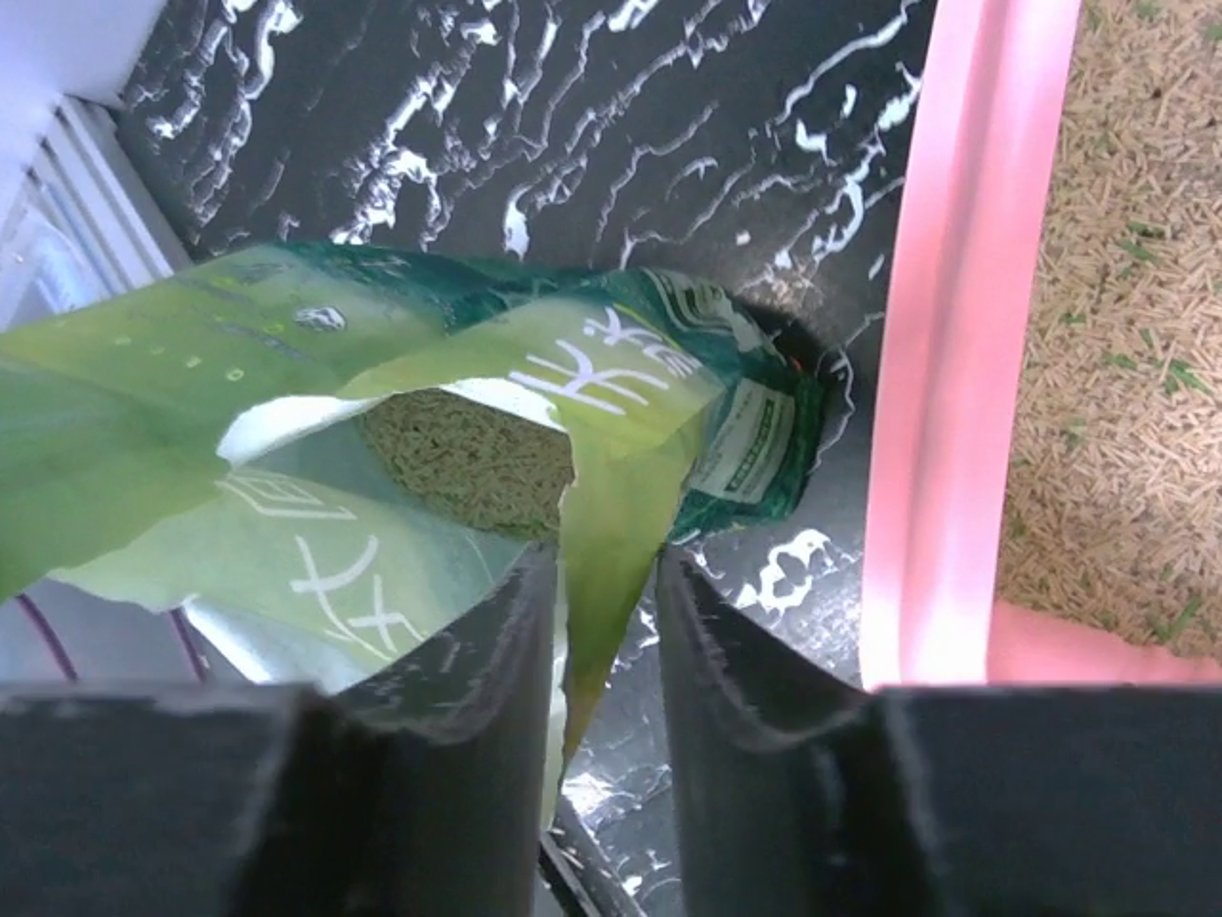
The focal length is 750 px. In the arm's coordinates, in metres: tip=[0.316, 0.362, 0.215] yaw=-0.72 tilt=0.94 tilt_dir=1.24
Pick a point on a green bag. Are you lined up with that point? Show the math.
Green bag: pixel (188, 457)
Where the gripper would land if it went straight down: (609, 563)
Offset right in the picture ≈ -0.101 m
Offset up in the picture ≈ 0.022 m
Picture right, in the arm's axes = (cos(yaw), sin(yaw)) = (cos(-0.72), sin(-0.72)) = (0.752, -0.659)
Picture up, in the arm's axes = (-sin(yaw), cos(yaw)) = (0.659, 0.752)
Move = offset right × picture right + offset up × picture up = -0.101 × (0.752, -0.659) + 0.022 × (0.659, 0.752) = (-0.061, 0.083) m
Target = tip + move = (0.316, 0.362) + (-0.061, 0.083) = (0.255, 0.445) m
Distance to move = √((-0.061)² + 0.083²) = 0.103 m
Lined up (within 0.02 m)? 0.103 ≥ 0.02, so no
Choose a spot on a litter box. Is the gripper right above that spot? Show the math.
Litter box: pixel (936, 625)
Where the gripper would land if it went straight down: (609, 563)
Offset right in the picture ≈ 0.054 m
Offset up in the picture ≈ -0.027 m
Picture right, in the arm's axes = (cos(yaw), sin(yaw)) = (cos(-0.72), sin(-0.72)) = (0.752, -0.659)
Picture up, in the arm's axes = (-sin(yaw), cos(yaw)) = (0.659, 0.752)
Move = offset right × picture right + offset up × picture up = 0.054 × (0.752, -0.659) + (-0.027) × (0.659, 0.752) = (0.023, -0.056) m
Target = tip + move = (0.316, 0.362) + (0.023, -0.056) = (0.339, 0.306) m
Distance to move = √(0.023² + (-0.056)²) = 0.061 m
Lined up (within 0.02 m)? 0.061 ≥ 0.02, so no
